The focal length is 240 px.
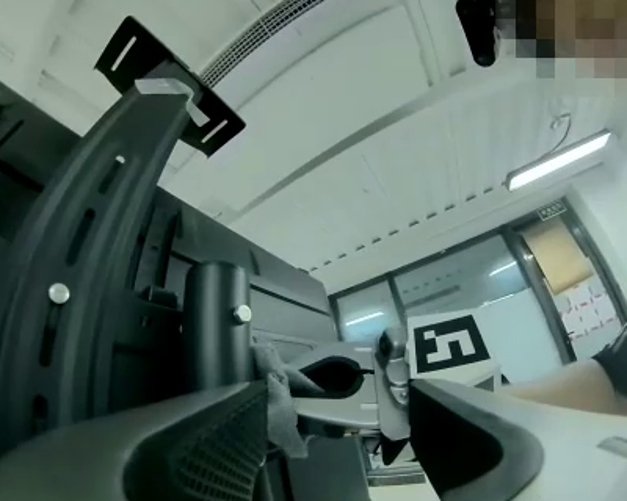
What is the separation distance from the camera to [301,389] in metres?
0.18

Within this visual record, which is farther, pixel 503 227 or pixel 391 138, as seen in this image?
pixel 503 227

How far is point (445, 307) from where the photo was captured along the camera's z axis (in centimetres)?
265.4

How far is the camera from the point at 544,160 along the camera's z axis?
4.387ft

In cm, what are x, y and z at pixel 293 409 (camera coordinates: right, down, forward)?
(-1.8, 12.7, 16.7)

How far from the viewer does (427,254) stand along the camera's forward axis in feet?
9.61

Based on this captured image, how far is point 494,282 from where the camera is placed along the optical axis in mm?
2413

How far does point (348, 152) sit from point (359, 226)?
1.23m

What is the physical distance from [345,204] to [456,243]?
1.65m

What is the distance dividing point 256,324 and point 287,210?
2005 mm

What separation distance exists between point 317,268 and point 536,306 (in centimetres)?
290.8

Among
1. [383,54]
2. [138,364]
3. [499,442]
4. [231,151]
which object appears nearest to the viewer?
[499,442]

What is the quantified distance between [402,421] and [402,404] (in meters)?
0.01

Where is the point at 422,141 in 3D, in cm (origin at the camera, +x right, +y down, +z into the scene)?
(87.0, -90.9, 173.4)

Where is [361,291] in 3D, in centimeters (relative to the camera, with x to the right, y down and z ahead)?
(71.0, 62.0, 342.8)

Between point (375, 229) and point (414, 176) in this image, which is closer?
point (414, 176)

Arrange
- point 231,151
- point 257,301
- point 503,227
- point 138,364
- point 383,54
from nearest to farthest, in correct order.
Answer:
point 138,364 < point 257,301 < point 383,54 < point 231,151 < point 503,227

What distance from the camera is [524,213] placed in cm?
232.3

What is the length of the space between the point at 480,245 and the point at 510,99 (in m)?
1.90

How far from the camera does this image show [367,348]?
216 mm

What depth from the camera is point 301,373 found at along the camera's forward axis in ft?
0.62

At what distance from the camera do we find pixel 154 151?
20.2 cm

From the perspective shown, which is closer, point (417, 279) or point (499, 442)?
point (499, 442)
